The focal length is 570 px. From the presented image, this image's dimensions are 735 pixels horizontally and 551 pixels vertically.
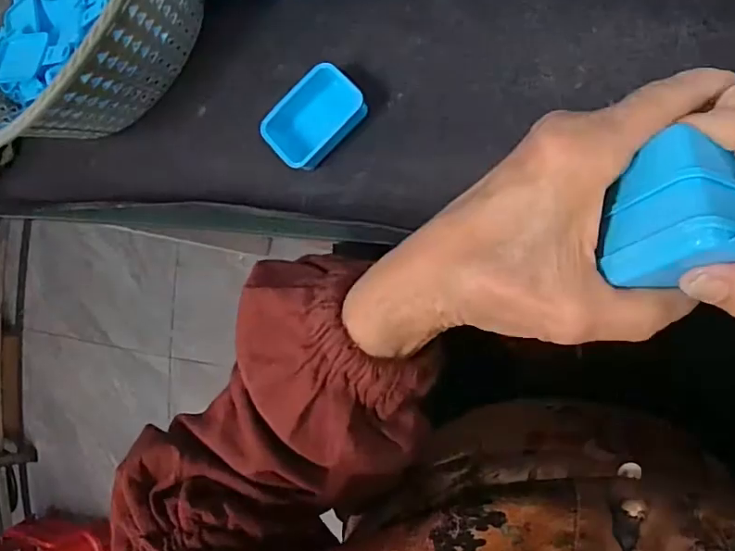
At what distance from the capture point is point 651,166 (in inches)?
6.33

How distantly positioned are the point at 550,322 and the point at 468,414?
204 millimetres

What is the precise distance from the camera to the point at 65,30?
36.0 cm

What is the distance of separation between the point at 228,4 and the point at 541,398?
35.4 centimetres

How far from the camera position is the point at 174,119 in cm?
38.1

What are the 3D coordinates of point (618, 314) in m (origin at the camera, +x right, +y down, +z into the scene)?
(0.080, 0.012, 0.170)

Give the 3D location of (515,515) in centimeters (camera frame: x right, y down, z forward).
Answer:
(6.0, 10.3, 22.2)

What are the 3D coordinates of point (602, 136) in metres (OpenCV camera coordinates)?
(0.069, -0.043, 0.158)

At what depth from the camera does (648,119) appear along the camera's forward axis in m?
0.158

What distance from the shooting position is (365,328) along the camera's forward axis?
21.0 centimetres

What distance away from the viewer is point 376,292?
8.14 inches

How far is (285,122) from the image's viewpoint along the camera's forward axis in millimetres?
321

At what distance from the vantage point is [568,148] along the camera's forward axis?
159 mm

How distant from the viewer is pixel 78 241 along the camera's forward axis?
4.695 feet
